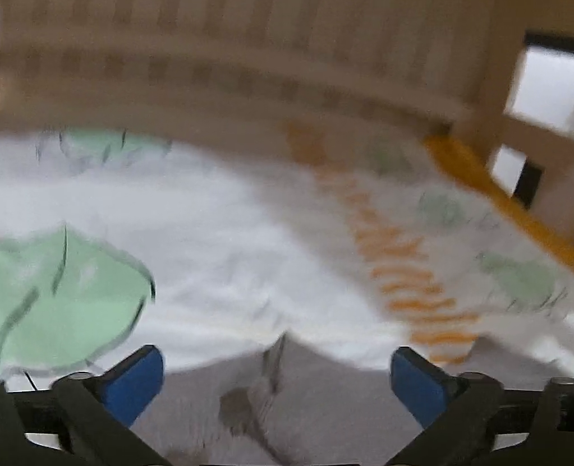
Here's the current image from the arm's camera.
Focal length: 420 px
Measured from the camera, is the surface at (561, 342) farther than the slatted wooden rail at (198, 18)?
No

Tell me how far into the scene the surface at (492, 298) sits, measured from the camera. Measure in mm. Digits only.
521

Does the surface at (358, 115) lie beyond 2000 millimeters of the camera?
No

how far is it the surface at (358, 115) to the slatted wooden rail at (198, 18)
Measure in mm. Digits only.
541

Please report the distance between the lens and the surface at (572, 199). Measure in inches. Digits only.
34.7

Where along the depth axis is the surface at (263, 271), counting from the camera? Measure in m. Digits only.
0.473

